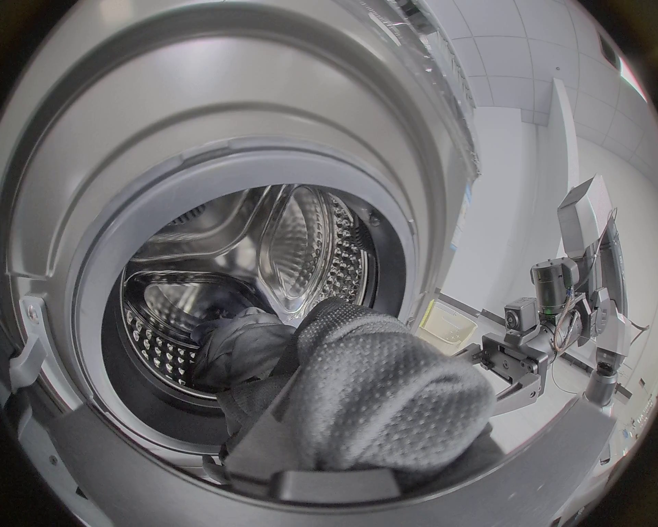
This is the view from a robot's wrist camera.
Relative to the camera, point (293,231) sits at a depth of 17.2 in.
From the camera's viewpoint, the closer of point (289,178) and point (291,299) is point (289,178).
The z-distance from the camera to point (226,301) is 15.3 in.
